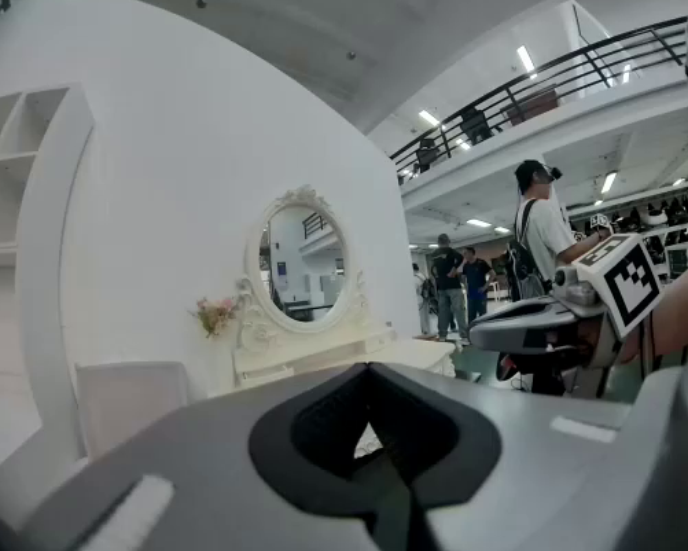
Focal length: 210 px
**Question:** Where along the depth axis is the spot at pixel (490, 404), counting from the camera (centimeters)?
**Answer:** The range from the camera to the spot at pixel (490, 404) is 5.7 cm.

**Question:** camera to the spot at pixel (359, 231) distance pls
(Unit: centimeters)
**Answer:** The spot at pixel (359, 231) is at a depth of 119.2 cm.

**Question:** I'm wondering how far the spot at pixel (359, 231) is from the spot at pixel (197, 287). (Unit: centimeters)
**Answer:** The real-world distance between the spot at pixel (197, 287) and the spot at pixel (359, 231) is approximately 85.7 cm.

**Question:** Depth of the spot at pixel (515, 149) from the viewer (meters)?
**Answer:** Relative to the camera, the spot at pixel (515, 149) sits at a depth of 1.965 m.

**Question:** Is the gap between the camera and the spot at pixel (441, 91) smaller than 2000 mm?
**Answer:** No.

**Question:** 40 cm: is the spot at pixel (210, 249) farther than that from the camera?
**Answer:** Yes.

